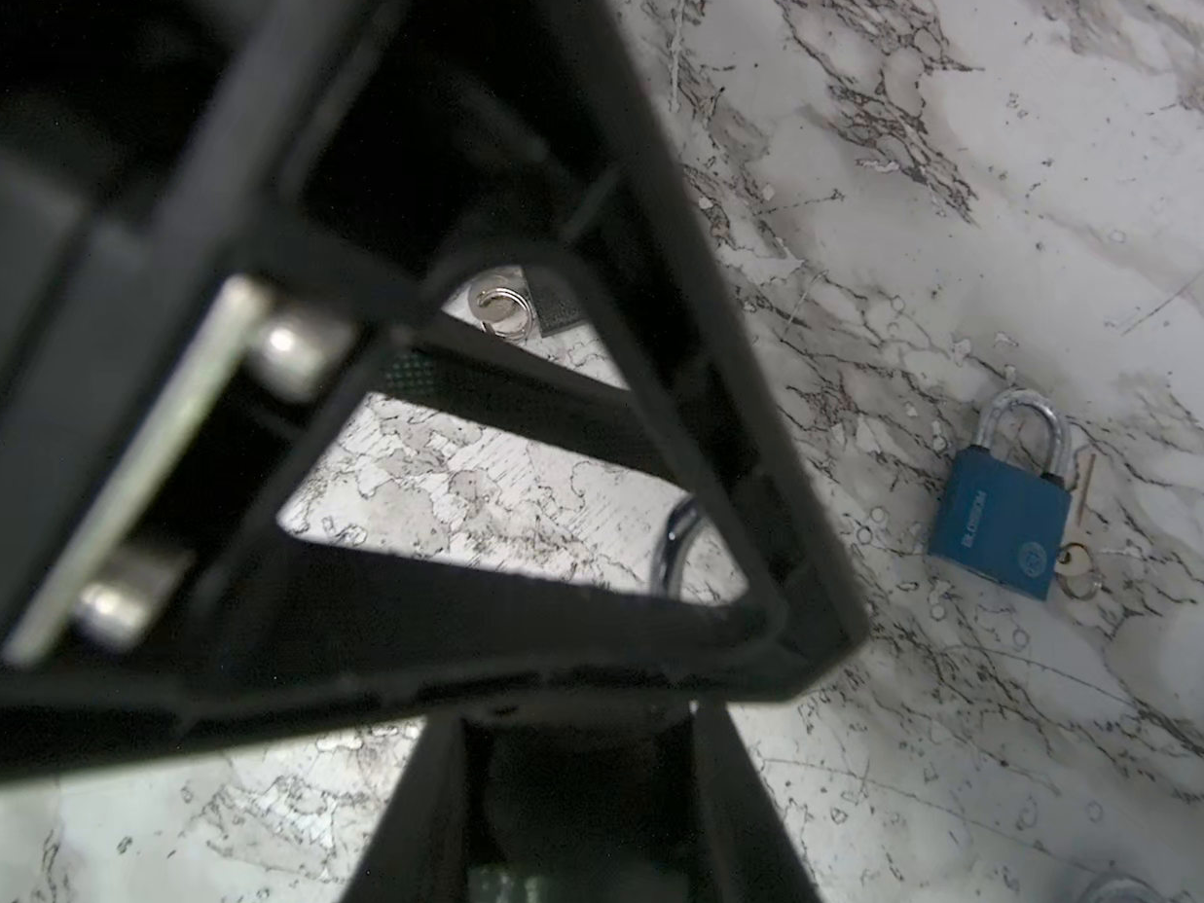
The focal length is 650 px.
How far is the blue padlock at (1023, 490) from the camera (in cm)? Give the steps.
Actual size ~ 3.7 cm
Edge pixels: (953, 468), (1068, 505)
Size in the image = sqrt((1068 - 953)**2 + (505 - 468)**2) = 121 px
Distance = focal length * actual size / size in the image = 650 * 3.7 / 121 = 19.9 cm
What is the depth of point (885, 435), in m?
0.23
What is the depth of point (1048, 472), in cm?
21.8
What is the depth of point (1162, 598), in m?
0.22
